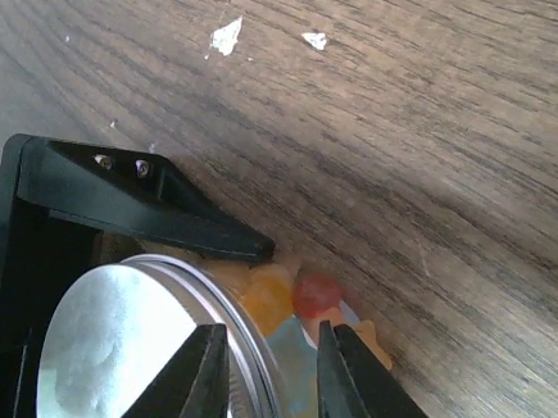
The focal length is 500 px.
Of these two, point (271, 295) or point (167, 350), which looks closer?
point (167, 350)

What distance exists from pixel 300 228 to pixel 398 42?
2.62 inches

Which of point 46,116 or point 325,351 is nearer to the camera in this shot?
point 325,351

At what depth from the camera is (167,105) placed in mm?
212

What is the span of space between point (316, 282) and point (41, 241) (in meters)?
0.093

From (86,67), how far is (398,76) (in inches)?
6.85

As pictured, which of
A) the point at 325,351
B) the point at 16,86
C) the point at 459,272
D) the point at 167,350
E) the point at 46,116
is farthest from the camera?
the point at 16,86

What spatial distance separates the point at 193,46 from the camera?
201 millimetres

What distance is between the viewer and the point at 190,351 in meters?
0.080

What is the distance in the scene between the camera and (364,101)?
153 millimetres

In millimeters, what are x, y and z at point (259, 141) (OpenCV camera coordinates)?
(-7, -24, 180)

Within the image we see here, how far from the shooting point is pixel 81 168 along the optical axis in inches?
5.96

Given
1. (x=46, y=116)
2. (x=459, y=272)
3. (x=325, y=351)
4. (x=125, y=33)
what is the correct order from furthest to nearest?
1. (x=46, y=116)
2. (x=125, y=33)
3. (x=459, y=272)
4. (x=325, y=351)

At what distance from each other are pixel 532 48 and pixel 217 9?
0.118 meters

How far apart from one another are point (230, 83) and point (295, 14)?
0.037 meters

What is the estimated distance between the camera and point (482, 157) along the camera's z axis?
132 millimetres

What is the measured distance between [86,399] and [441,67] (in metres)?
0.130

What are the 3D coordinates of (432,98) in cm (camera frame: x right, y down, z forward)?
(4.3, -3.1, 14.0)

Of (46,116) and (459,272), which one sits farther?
(46,116)

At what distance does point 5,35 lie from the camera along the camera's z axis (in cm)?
31.1

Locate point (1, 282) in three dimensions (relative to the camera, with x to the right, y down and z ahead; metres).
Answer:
(-0.088, 0.023, 0.158)

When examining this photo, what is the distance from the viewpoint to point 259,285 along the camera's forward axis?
0.147 m

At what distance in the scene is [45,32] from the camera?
0.278 metres
